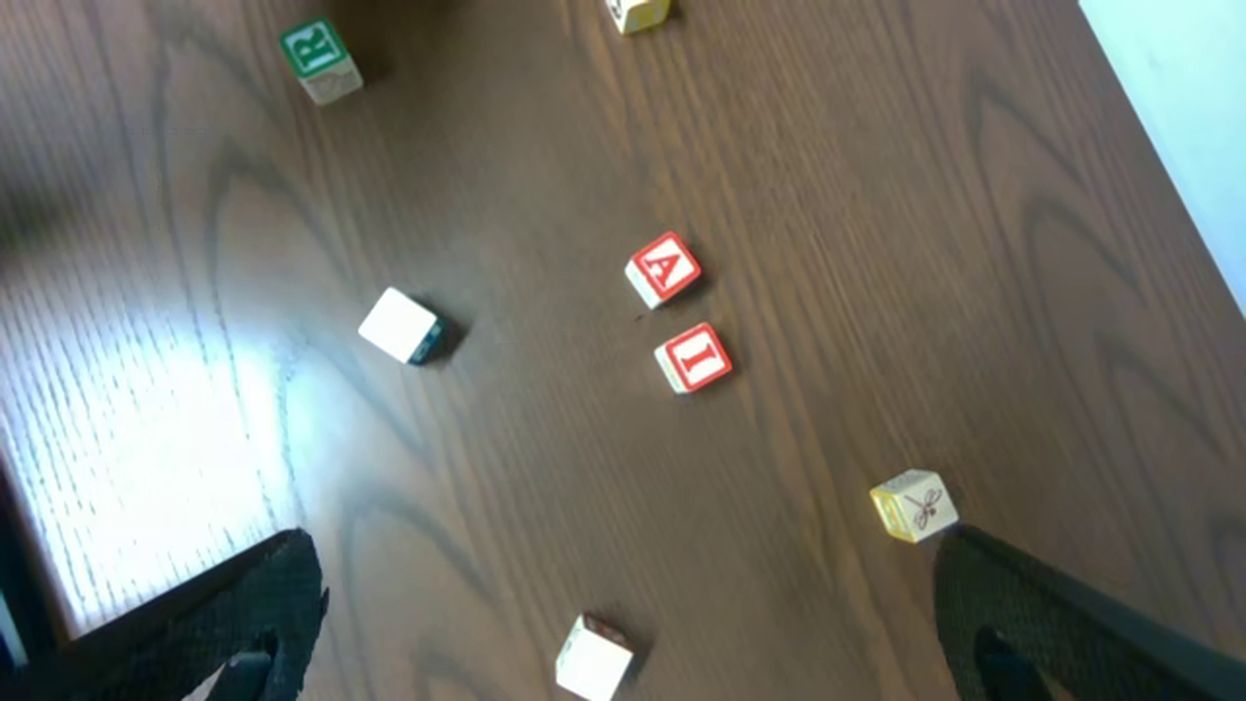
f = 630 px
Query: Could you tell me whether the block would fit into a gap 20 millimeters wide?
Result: no
